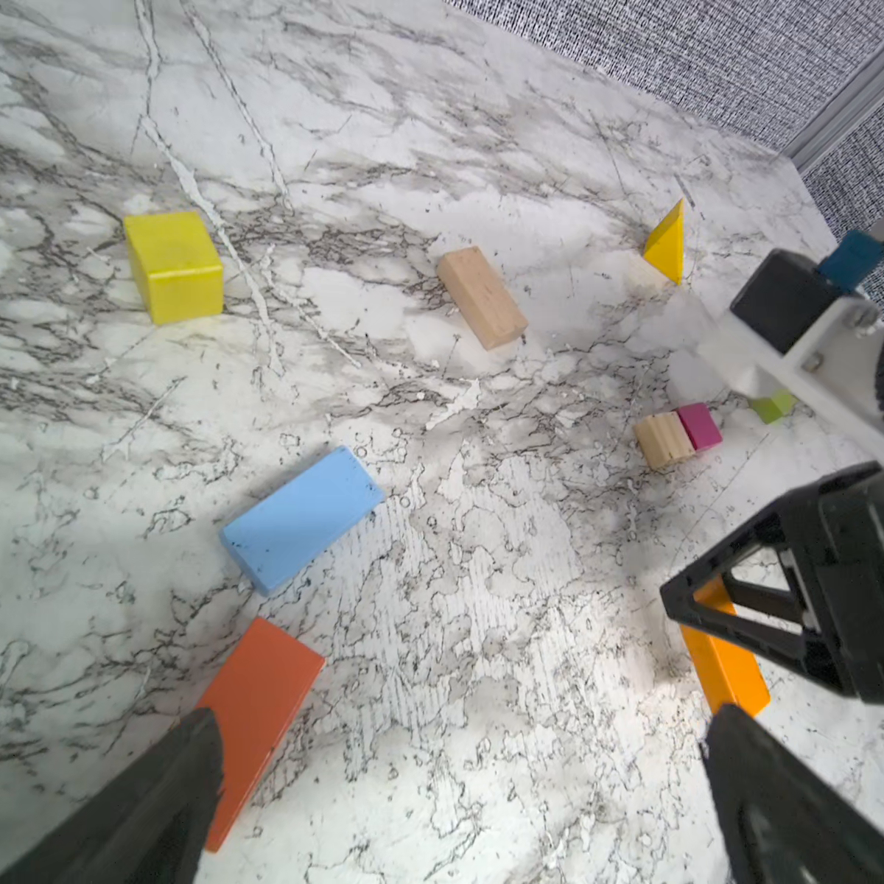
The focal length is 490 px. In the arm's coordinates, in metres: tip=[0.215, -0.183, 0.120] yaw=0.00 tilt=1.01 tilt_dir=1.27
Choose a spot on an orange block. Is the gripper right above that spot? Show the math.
Orange block: pixel (256, 692)
Going straight down, the gripper lands at: (327, 736)
Gap right in the image: about -0.028 m
Gap up in the image: about 0.013 m
Image right, in the arm's axes = (cos(yaw), sin(yaw)) = (cos(0.00), sin(0.00)) = (1.000, 0.000)
Image up, in the arm's axes = (-sin(yaw), cos(yaw)) = (0.000, 1.000)
Move = gap right * image right + gap up * image up = -0.028 * (1.000, 0.000) + 0.013 * (0.000, 1.000) = (-0.028, 0.013) m
Goal = tip + move = (0.215, -0.183) + (-0.028, 0.013) = (0.187, -0.170) m
Length of the move = sqrt((-0.028)^2 + 0.013^2) = 0.031 m
Lined up (within 0.02 m)? 0.031 >= 0.02, so no
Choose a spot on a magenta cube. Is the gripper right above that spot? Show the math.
Magenta cube: pixel (698, 421)
Going straight down, the gripper lands at: (327, 736)
Gap right in the image: about 0.226 m
Gap up in the image: about 0.173 m
Image right, in the arm's axes = (cos(yaw), sin(yaw)) = (cos(0.00), sin(0.00)) = (1.000, 0.000)
Image up, in the arm's axes = (-sin(yaw), cos(yaw)) = (0.000, 1.000)
Move = gap right * image right + gap up * image up = 0.226 * (1.000, 0.000) + 0.173 * (0.000, 1.000) = (0.226, 0.173) m
Goal = tip + move = (0.215, -0.183) + (0.226, 0.173) = (0.441, -0.010) m
Length of the move = sqrt(0.226^2 + 0.173^2) = 0.285 m
Lined up (within 0.02 m)? 0.285 >= 0.02, so no
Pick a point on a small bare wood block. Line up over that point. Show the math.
Small bare wood block: pixel (467, 274)
Going straight down, the gripper lands at: (327, 736)
Gap right in the image: about 0.055 m
Gap up in the image: about 0.229 m
Image right, in the arm's axes = (cos(yaw), sin(yaw)) = (cos(0.00), sin(0.00)) = (1.000, 0.000)
Image up, in the arm's axes = (-sin(yaw), cos(yaw)) = (0.000, 1.000)
Move = gap right * image right + gap up * image up = 0.055 * (1.000, 0.000) + 0.229 * (0.000, 1.000) = (0.055, 0.229) m
Goal = tip + move = (0.215, -0.183) + (0.055, 0.229) = (0.270, 0.046) m
Length of the move = sqrt(0.055^2 + 0.229^2) = 0.236 m
Lined up before the move (within 0.02 m)? 0.236 >= 0.02, so no
